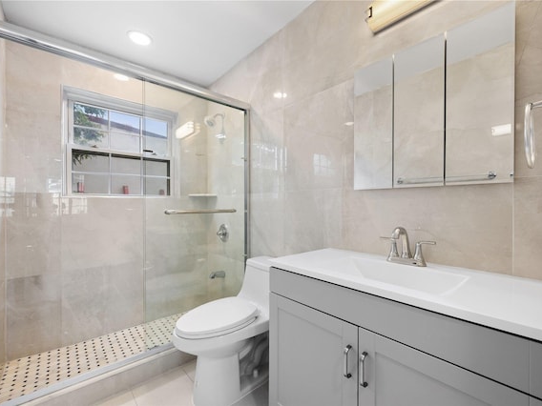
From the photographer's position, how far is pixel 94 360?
1840 mm

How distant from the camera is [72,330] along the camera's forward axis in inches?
82.3

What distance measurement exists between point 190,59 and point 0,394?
2.60m

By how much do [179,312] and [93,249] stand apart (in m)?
0.87

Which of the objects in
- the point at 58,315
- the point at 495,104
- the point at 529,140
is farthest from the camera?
the point at 58,315

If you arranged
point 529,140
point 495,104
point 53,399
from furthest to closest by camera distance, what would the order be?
point 53,399, point 495,104, point 529,140

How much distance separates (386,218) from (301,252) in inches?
25.7

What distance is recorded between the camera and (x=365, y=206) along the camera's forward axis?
4.73 ft

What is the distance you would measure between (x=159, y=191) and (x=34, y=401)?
4.48 ft

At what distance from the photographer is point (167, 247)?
2.09 m

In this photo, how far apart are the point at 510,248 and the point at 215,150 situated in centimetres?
194

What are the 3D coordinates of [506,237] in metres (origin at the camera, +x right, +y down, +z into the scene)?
(0.90, 0.13, 0.98)

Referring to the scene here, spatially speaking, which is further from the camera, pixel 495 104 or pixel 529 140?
pixel 495 104

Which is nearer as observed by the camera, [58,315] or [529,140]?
[529,140]

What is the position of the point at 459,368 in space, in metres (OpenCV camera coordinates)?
(0.49, 0.43, 0.67)

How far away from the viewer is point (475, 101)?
1.04 metres

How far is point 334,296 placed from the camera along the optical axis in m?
0.99

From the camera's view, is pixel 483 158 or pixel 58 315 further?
pixel 58 315

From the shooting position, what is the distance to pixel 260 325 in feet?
4.91

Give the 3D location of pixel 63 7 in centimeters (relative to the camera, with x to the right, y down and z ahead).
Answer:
(-135, -128, 175)

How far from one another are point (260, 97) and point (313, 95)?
58 cm

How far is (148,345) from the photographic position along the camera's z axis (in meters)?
1.89

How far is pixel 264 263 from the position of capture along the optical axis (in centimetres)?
180
